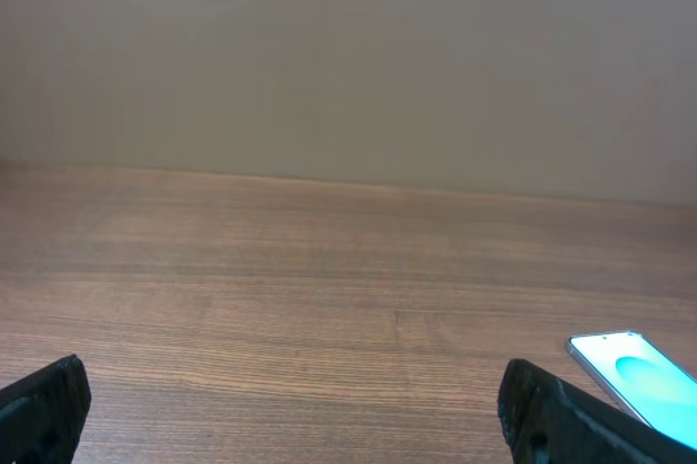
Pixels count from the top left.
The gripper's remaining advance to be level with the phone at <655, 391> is 15.5 cm.
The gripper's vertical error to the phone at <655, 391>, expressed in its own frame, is 17.0 cm down.
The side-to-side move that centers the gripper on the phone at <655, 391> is 26.0 cm to the right.
